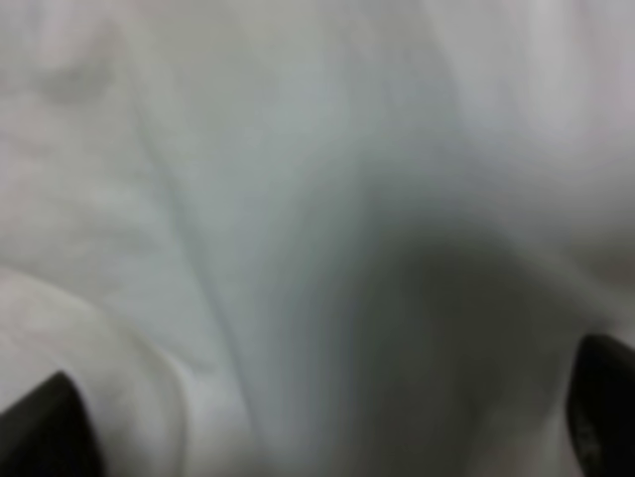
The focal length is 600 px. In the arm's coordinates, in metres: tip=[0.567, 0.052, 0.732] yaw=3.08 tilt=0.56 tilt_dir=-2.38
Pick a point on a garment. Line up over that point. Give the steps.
Garment: pixel (316, 236)
Spot straight below the gripper: (340, 389)
Error right in the picture ≈ -0.006 m
Error up in the picture ≈ 0.031 m
Picture right, in the arm's axes = (cos(yaw), sin(yaw)) = (cos(3.08), sin(3.08)) = (-0.998, 0.062)
Picture up, in the arm's axes = (-sin(yaw), cos(yaw)) = (-0.062, -0.998)
Move = error right · picture right + error up · picture up = -0.006 · (-0.998, 0.062) + 0.031 · (-0.062, -0.998) = (0.004, -0.031) m
Goal = tip + move = (0.567, 0.052) + (0.004, -0.031) = (0.571, 0.021) m
Length of the move = √(0.004² + (-0.031)²) = 0.031 m
Lined up to begin with (within 0.02 m)? 0.031 ≥ 0.02, so no
